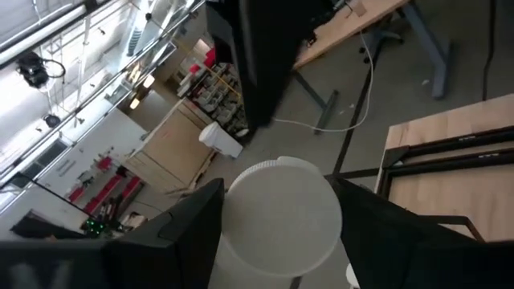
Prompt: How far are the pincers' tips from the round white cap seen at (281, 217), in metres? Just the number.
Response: 0.022

